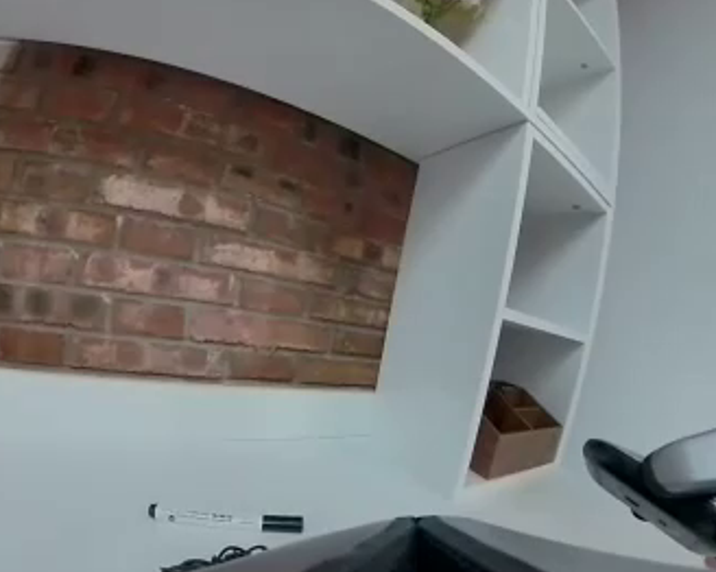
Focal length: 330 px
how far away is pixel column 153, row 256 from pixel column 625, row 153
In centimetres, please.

about 84.8 centimetres

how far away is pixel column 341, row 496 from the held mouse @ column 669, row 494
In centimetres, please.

about 33.4 centimetres

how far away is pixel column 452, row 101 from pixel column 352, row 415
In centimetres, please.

about 50.0 centimetres

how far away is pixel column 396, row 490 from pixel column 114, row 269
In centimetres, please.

about 50.5 centimetres

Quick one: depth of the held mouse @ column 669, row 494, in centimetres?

about 8.9 centimetres

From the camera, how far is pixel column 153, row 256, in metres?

about 0.474 metres

